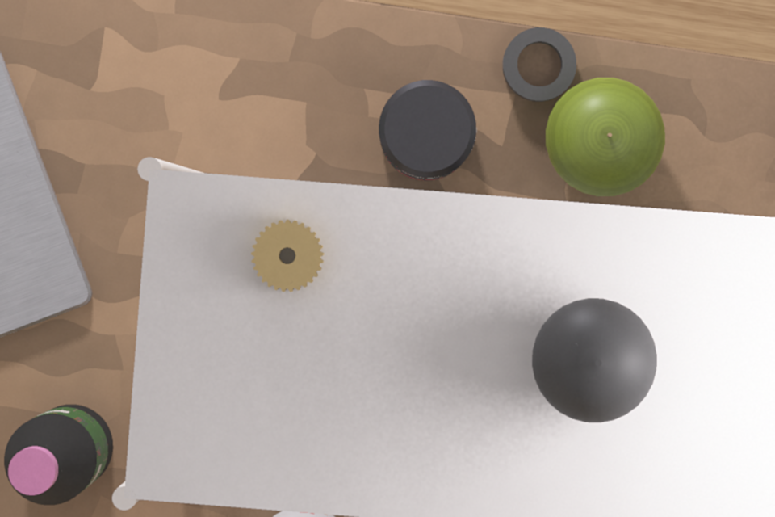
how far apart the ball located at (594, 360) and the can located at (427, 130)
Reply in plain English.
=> I get 0.48 m.
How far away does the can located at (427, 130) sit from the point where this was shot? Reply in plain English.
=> The can located at (427, 130) sits about 2.03 m away.
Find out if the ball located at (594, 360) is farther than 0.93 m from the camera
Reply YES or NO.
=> YES.
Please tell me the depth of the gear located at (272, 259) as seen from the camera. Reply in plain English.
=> Roughly 1.63 m from the viewpoint.
